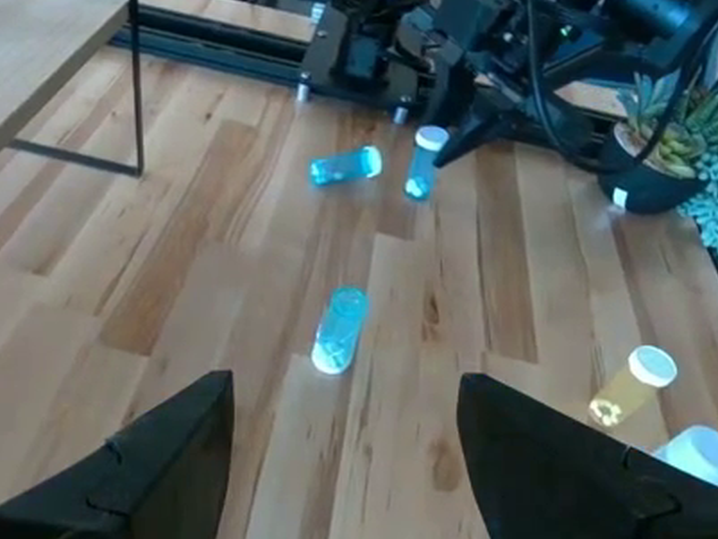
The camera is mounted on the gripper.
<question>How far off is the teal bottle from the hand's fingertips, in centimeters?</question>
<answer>The fingertips are 25 centimetres from the teal bottle.</answer>
